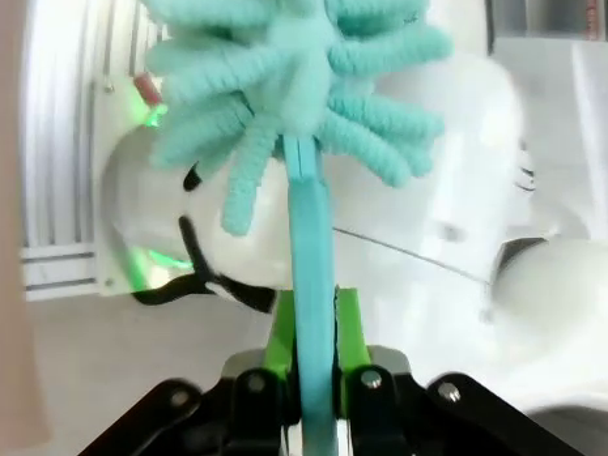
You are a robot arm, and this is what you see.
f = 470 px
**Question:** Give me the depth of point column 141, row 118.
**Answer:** Around 47.5 centimeters.

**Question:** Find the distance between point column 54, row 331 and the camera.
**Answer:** Around 102.9 centimeters.

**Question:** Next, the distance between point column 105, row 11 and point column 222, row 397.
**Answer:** Around 46.3 centimeters.

